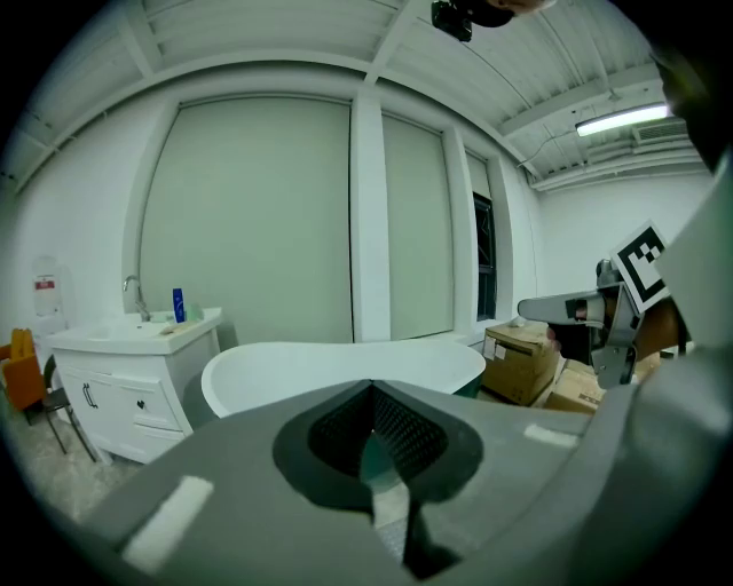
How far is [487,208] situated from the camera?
1.708m

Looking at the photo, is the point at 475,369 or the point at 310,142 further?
the point at 310,142

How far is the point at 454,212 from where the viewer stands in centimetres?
140.3

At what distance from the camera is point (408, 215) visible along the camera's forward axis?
50.33 inches

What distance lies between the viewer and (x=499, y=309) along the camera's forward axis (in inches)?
68.43

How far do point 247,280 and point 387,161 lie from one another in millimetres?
1324

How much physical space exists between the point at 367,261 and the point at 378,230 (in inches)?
8.41

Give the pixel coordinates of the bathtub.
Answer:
(343,367)

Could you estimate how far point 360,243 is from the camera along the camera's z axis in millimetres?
1011

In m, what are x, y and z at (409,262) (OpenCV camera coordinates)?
(0.319, -0.249, 1.323)

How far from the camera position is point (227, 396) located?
0.400 meters

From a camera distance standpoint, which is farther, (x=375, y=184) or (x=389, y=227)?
(x=389, y=227)

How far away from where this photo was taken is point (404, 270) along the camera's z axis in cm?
131.7

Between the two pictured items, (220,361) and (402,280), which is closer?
(220,361)

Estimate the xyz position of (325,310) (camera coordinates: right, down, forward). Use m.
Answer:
(-0.280, 0.107, 1.110)

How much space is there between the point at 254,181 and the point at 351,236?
72.0 centimetres

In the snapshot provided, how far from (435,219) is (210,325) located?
1.725 metres

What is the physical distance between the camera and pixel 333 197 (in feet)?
3.457
